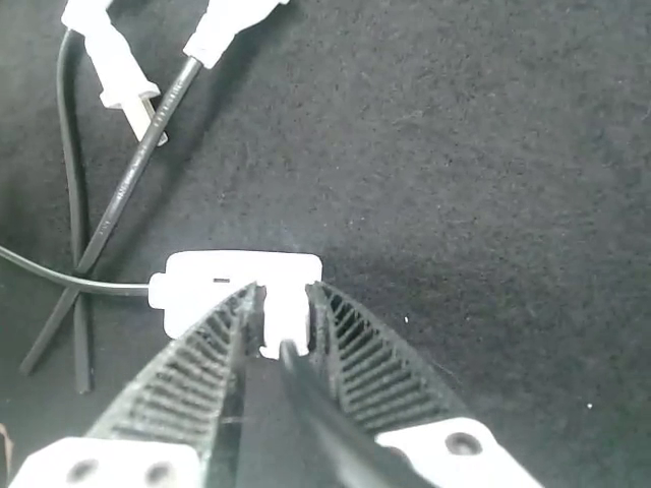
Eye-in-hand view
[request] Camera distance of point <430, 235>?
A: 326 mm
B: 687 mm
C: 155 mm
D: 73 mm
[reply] C: 155 mm
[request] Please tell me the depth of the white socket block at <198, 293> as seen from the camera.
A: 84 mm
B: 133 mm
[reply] B: 133 mm
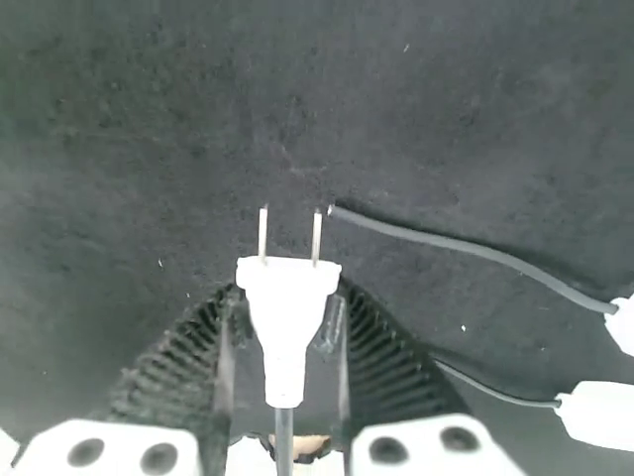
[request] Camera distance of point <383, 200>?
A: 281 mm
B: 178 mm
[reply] B: 178 mm
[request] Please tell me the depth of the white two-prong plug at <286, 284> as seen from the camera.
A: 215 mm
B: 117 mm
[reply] B: 117 mm
